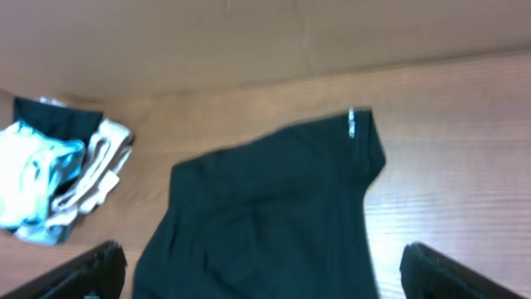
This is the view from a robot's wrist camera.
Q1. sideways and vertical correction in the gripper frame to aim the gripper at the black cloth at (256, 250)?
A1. Left by 0.012 m; down by 0.289 m.

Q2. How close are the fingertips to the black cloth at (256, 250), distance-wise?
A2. 0.423 m.

